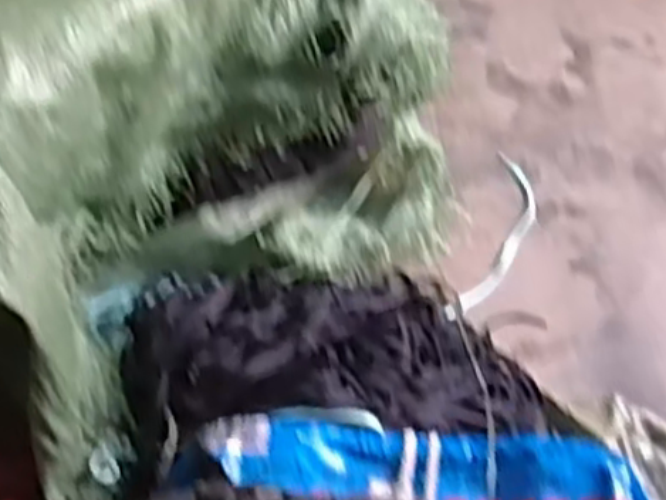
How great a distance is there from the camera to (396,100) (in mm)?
826

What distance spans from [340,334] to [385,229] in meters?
0.205

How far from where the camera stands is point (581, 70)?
1237 mm

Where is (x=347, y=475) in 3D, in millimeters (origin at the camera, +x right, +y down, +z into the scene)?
(11, 171, 726)

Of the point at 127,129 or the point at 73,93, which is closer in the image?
the point at 73,93

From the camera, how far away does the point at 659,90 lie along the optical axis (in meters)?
1.210

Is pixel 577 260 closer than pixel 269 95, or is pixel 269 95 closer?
pixel 269 95

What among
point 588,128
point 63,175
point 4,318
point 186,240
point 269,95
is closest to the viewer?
point 4,318

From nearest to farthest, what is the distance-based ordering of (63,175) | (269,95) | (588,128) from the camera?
(63,175) → (269,95) → (588,128)

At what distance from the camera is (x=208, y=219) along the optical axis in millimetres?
1041

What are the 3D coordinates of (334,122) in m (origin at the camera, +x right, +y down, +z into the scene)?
(0.001, -0.117, 0.869)

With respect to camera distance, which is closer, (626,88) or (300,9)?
(300,9)

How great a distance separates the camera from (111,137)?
81.2 centimetres

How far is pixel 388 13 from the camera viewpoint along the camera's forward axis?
836 millimetres

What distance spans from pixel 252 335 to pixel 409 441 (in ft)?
0.543

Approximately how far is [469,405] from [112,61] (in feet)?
1.376

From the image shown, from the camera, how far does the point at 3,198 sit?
2.237 ft

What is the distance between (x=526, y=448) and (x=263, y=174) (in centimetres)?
43.4

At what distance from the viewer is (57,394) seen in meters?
0.746

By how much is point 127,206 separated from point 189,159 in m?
0.076

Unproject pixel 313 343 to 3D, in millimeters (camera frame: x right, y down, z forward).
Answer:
(-17, 79, 813)

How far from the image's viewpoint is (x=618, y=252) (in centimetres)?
107.1

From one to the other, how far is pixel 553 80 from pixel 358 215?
1.245ft
